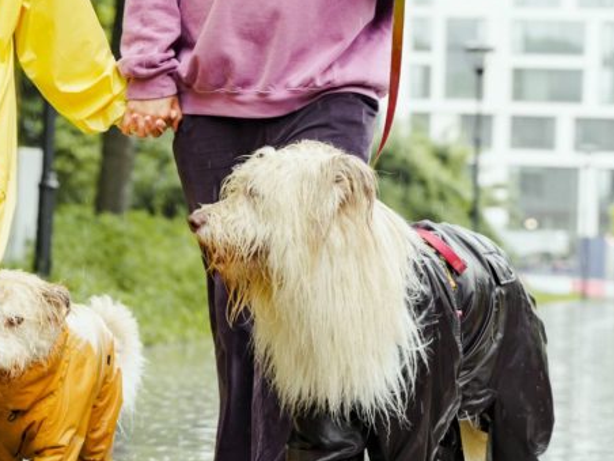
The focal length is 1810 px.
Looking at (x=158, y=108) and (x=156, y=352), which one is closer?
(x=158, y=108)

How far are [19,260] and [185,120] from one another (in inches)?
542

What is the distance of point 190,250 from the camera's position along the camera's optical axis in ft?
86.6

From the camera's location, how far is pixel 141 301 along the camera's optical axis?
21165mm

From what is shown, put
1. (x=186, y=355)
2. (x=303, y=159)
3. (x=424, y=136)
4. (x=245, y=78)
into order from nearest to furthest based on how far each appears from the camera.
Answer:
(x=303, y=159) < (x=245, y=78) < (x=186, y=355) < (x=424, y=136)

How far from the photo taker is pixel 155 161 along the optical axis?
1360 inches

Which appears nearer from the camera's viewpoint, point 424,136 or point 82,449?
point 82,449

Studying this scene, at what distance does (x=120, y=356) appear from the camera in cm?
630

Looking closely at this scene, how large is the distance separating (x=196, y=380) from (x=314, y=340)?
955 centimetres

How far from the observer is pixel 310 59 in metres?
5.67

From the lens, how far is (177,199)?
34434 mm

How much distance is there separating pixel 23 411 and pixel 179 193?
28742mm

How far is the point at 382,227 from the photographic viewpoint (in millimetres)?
4985

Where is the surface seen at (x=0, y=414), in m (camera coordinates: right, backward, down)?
(-0.92, -5.35, 0.55)

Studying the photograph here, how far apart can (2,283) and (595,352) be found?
56.1 ft

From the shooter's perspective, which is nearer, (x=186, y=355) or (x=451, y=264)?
(x=451, y=264)

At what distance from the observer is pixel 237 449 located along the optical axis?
597 cm

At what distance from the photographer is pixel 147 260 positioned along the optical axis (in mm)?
23608

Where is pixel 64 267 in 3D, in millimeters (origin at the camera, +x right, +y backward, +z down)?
(-2844, -21098, 429)

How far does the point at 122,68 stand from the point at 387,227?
4.15ft

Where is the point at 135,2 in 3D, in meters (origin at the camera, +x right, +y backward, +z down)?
(-0.56, -5.86, -0.74)

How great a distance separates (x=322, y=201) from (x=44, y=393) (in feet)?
3.73

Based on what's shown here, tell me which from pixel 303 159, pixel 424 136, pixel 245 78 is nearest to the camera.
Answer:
pixel 303 159
